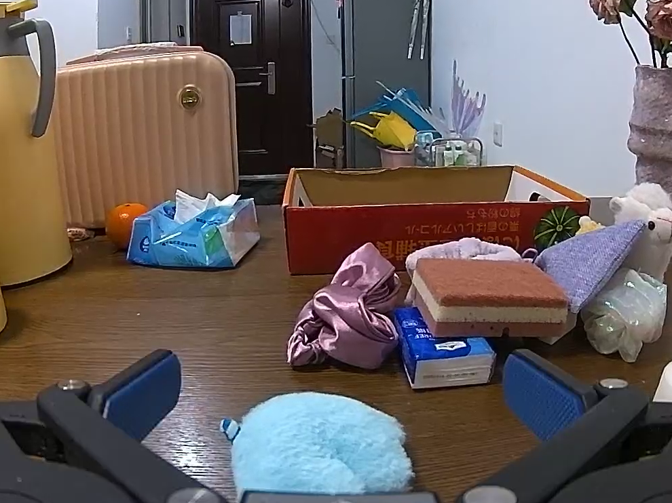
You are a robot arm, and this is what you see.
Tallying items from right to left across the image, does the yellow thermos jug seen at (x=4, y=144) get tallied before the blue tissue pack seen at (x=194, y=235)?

No.

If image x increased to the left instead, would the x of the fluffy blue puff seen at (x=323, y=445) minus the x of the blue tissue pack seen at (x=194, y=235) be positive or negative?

Negative.

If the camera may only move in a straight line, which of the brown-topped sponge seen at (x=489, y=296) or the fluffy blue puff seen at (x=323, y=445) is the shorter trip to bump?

The fluffy blue puff.

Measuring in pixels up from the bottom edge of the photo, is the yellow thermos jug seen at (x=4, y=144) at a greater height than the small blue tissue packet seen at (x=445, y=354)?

Yes.

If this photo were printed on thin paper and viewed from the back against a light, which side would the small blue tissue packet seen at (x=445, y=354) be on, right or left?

Left.

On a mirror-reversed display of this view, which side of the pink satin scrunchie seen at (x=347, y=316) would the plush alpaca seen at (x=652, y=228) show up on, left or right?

Left.

